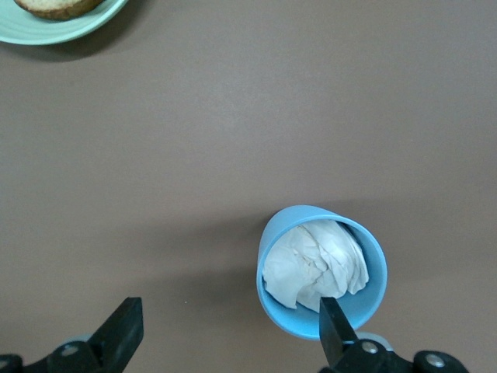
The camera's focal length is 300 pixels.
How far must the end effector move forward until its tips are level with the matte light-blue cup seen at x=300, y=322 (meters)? 0.029 m
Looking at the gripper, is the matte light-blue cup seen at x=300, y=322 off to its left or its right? Right
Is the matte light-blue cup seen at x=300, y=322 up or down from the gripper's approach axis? Down
